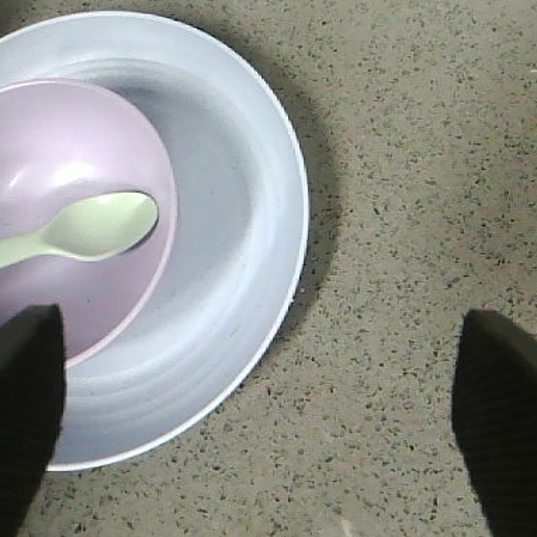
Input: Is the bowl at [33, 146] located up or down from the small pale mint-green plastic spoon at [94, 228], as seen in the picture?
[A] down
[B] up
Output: B
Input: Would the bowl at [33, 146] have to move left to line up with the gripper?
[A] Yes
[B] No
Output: B
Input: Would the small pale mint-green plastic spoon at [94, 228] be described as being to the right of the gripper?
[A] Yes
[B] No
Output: B
